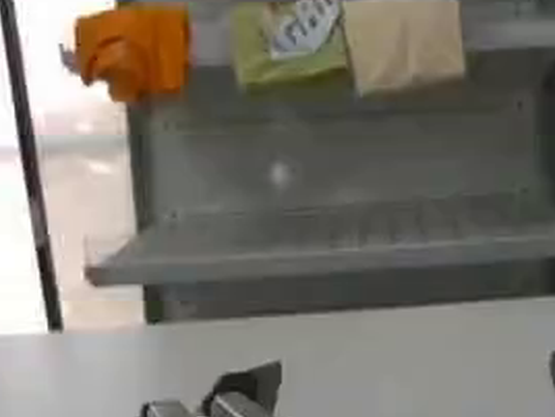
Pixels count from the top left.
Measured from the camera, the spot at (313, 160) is 60.8 inches away.
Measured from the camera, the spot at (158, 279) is 48.2 inches away.
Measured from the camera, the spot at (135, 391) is 20.7 inches away.
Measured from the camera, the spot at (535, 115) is 57.0 inches away.
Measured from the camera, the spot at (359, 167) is 60.3 inches away.
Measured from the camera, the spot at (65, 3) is 71.1 inches away.
